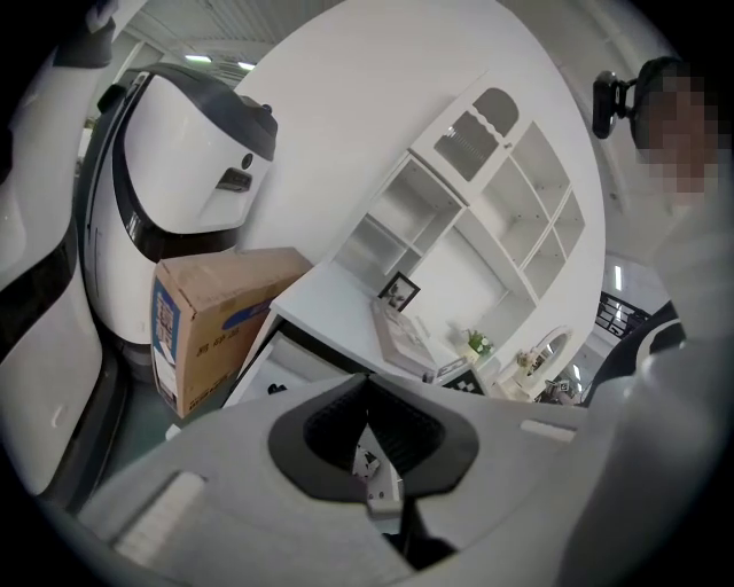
<question>Find the distance between the surface at (x=512, y=367) and the surface at (x=392, y=206). I need it in centimetres. Round it.</question>
<answer>Approximately 164 cm</answer>
<question>How much distance separates the camera from the surface at (x=224, y=276) (centimetres)? Round it.</question>
<answer>Approximately 34 cm</answer>
<question>What depth would a depth sensor at the camera report for the surface at (x=418, y=375) (centimetres)? Round it.</question>
<answer>Approximately 41 cm</answer>
